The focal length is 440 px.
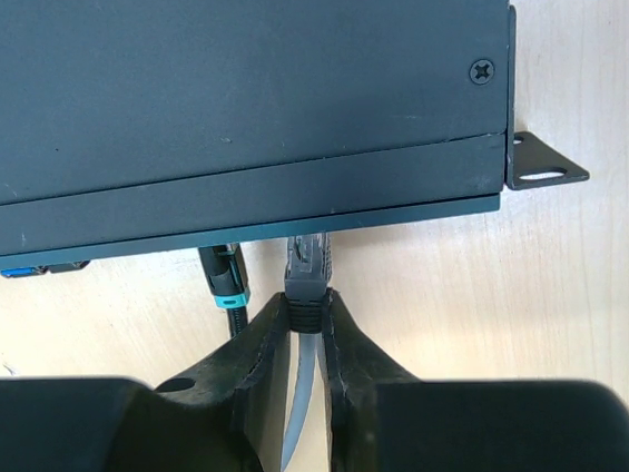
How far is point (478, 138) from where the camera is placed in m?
0.111

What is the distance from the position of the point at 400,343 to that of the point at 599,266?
0.087 metres

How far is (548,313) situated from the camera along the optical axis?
7.26 inches

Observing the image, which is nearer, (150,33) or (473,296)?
(150,33)

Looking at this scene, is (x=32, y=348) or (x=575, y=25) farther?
(x=32, y=348)

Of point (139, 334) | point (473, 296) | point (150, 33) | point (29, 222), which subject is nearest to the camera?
point (150, 33)

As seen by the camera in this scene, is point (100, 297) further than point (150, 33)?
Yes

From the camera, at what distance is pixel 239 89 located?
0.360 feet

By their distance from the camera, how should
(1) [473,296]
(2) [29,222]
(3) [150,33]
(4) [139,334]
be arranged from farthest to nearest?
(4) [139,334], (1) [473,296], (2) [29,222], (3) [150,33]

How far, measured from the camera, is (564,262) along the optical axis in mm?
173

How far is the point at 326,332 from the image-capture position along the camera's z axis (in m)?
0.104

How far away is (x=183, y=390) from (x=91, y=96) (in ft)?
0.269

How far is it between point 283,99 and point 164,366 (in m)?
0.155

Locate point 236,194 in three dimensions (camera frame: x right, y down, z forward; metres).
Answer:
(-0.021, -0.011, 0.122)

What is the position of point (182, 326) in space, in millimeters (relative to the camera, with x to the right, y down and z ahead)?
(-60, 41, 201)

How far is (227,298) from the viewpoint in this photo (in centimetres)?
14.8

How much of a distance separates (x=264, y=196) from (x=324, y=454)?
0.170 meters

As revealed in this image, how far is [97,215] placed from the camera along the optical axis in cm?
12.8

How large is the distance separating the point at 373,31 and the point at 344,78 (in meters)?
0.012

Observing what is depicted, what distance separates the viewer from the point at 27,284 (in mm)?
196

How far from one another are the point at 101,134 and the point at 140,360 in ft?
0.429

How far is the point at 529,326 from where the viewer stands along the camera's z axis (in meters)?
0.188

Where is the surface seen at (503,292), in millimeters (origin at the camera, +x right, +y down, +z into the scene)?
(79, 23, 181)
